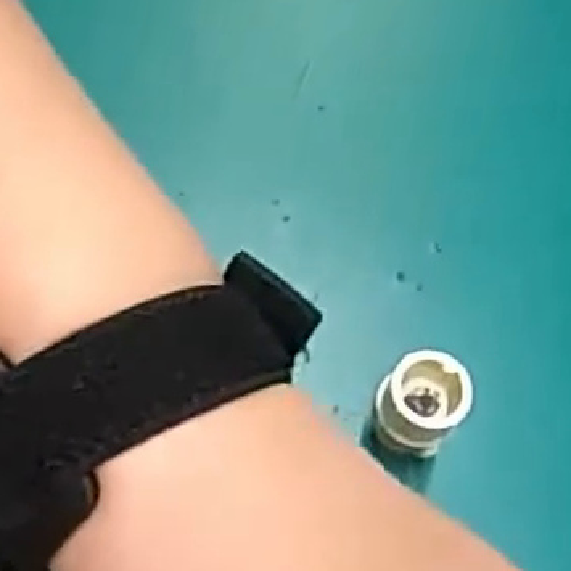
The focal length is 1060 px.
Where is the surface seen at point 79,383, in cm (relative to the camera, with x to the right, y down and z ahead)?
(-3.5, 1.6, 17.7)

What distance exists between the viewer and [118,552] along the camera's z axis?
17.7cm

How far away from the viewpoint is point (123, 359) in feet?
0.59

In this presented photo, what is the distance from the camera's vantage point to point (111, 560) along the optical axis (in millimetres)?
177

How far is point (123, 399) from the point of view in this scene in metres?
0.18

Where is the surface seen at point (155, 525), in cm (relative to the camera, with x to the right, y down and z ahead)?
(-2.2, 3.9, 17.7)

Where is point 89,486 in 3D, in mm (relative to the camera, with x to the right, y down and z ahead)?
(-33, 33, 175)

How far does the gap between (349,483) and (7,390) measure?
0.06 meters

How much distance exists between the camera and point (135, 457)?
175 millimetres

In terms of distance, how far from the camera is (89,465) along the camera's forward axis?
0.572 feet

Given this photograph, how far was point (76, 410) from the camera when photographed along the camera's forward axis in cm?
17.5

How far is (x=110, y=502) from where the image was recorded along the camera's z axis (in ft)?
0.58

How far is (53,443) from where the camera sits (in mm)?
174
